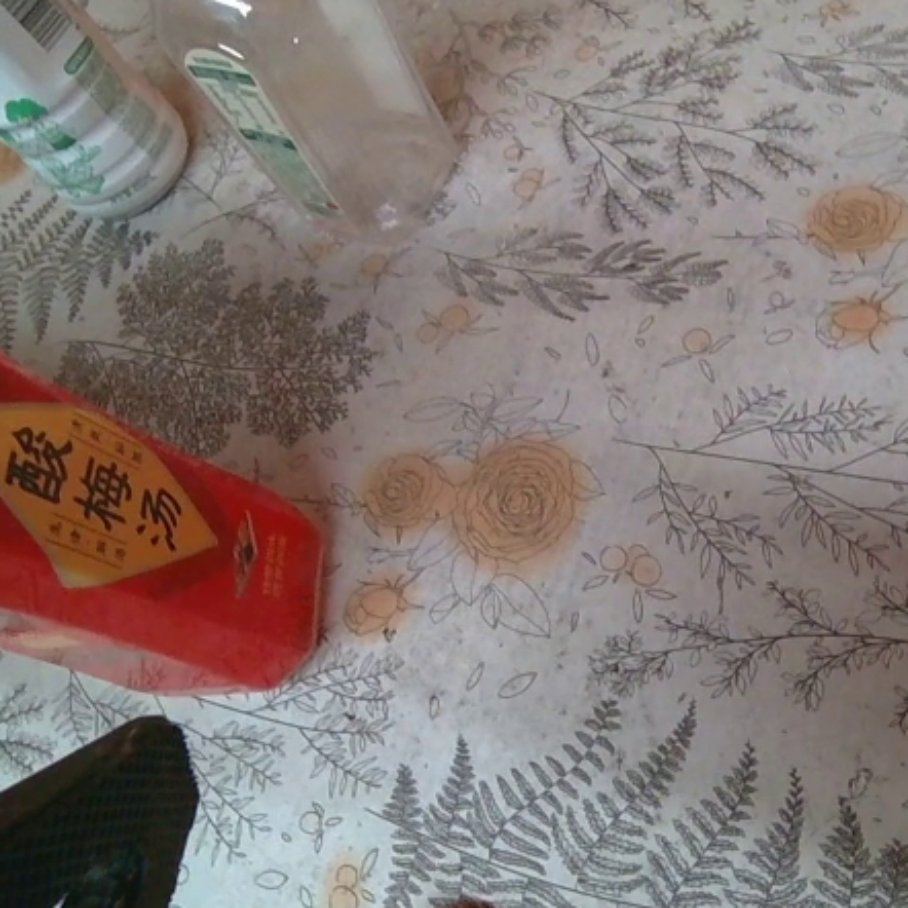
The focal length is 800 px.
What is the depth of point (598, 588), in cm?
23.6
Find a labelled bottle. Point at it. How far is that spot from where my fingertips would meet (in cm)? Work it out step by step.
Where the fingertips would meet: pixel (564, 750), depth ≈ 9.6 cm
Labelled bottle: pixel (300, 62), depth ≈ 24.3 cm
Ahead = object depth - fingertip depth = 24.3 - 9.6 = 14.7 cm
Right of the fingertips ≈ -7.7 cm
Down from the fingertips ≈ -16.1 cm
Distance = √(ahead² + right² + down²) = √(14.7² + (-7.7)² + (-16.1)²) = 23.1 cm
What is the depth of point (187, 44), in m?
0.24
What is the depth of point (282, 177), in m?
0.29
